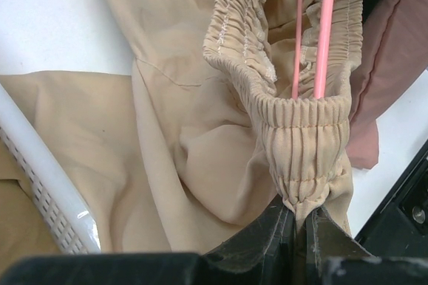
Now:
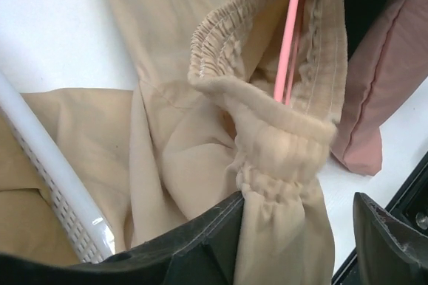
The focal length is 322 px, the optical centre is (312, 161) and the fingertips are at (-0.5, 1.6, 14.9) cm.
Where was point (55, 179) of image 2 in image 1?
[36, 169]
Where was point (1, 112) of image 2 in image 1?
out of view
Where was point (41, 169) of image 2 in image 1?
[20, 159]
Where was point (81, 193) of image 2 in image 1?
[65, 184]
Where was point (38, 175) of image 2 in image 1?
[16, 165]
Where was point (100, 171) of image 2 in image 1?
[85, 157]
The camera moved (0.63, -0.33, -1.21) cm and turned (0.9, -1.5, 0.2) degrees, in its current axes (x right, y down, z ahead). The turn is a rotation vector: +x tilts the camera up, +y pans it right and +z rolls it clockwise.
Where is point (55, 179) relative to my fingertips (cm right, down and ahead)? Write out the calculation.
In image 1: (36, 169)
Lens distortion: small
Corrected for the turn = (36, 169) rotated by (-0.9, 1.5, -0.2) degrees = (50, 175)
Shift in x = 50 − 55 = -5 px, too small to triangulate
Estimated depth ≈ 24.5 cm
Right of the camera ≈ -19.9 cm
Down from the camera ≈ 1.3 cm
From the fingertips = (right, down, depth) − fingertips = (-19.9, 1.3, 24.5) − (-0.5, 1.6, 14.9) = (-19.4, -0.3, 9.6) cm
Between the fingers? no
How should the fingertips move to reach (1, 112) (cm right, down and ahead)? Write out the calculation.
In image 1: out of view, so can't triangulate
Estimated depth ≈ 24.7 cm
Right of the camera ≈ -24.2 cm
Down from the camera ≈ -3.8 cm
From the fingertips = (right, down, depth) − fingertips = (-24.2, -3.8, 24.7) − (-0.5, 1.6, 14.9) = (-23.7, -5.4, 9.8) cm
Between the fingers? no
